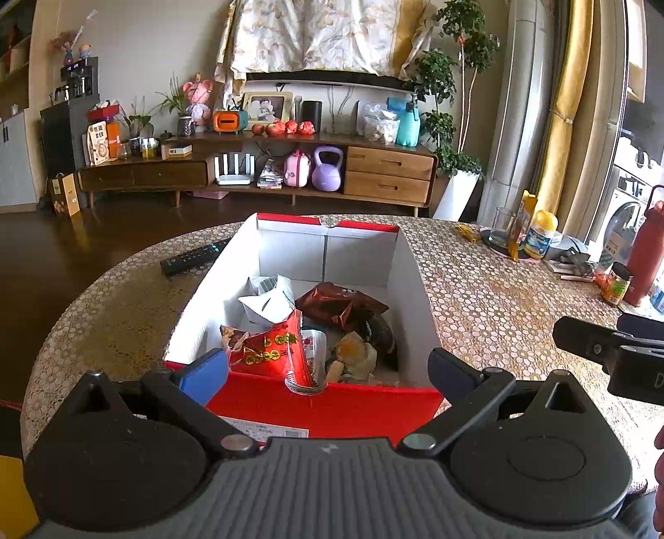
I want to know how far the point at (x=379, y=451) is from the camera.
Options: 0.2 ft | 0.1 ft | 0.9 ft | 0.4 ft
0.2 ft
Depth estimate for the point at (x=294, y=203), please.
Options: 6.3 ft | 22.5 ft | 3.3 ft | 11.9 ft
6.3 ft
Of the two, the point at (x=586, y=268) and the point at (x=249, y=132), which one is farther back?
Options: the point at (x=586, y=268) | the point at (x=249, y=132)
the point at (x=249, y=132)
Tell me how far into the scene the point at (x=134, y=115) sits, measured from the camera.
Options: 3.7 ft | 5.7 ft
5.7 ft
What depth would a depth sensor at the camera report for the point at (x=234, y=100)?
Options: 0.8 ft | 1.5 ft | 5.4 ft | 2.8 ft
5.4 ft
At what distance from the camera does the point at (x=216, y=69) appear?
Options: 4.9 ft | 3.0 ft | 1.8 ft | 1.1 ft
4.9 ft
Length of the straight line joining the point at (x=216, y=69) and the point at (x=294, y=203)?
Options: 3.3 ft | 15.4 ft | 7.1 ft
3.3 ft
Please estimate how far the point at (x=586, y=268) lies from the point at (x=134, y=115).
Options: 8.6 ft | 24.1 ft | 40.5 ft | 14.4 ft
8.6 ft
